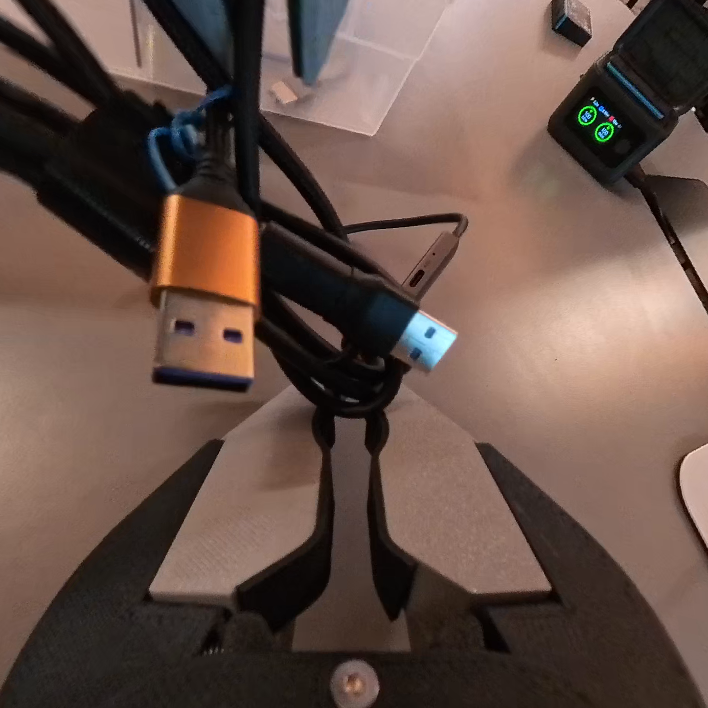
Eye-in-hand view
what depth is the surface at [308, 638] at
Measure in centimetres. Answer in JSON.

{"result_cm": 14.4}

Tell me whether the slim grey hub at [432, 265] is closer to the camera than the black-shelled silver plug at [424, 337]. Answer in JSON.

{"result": false}

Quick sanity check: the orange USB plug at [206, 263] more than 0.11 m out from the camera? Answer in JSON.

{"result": false}

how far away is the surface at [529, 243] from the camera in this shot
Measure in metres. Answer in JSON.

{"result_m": 0.294}

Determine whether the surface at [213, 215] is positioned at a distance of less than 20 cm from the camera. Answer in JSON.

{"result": true}

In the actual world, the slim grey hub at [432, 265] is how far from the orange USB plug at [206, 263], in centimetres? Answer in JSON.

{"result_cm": 12.2}

